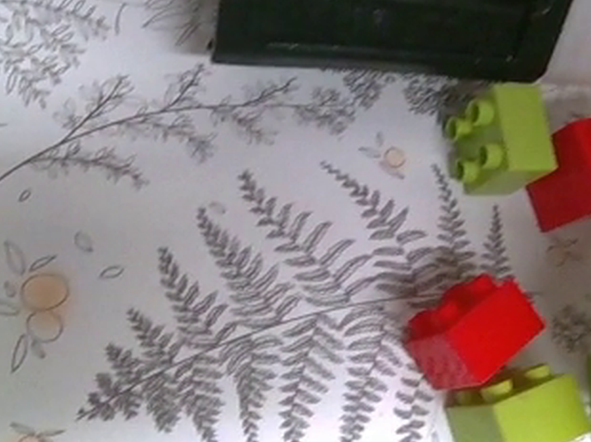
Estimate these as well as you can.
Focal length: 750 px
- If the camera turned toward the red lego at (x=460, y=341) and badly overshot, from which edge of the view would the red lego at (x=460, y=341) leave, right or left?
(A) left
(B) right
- (A)
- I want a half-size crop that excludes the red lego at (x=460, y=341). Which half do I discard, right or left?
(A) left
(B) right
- (B)
